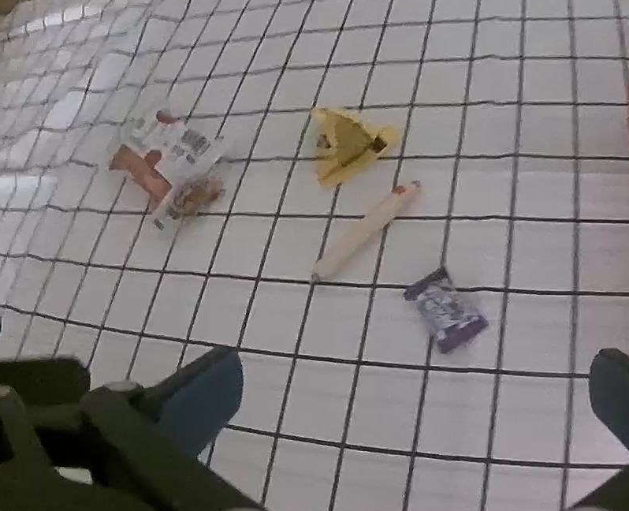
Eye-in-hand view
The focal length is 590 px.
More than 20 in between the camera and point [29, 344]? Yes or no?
No.
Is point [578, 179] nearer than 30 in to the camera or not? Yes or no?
Yes.
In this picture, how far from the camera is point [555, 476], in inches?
Roughly 9.9 in.
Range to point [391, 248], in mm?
Roughly 347 mm.
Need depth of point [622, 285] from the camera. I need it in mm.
Roughly 284 mm.
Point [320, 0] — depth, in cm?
Roughly 50.3 cm.
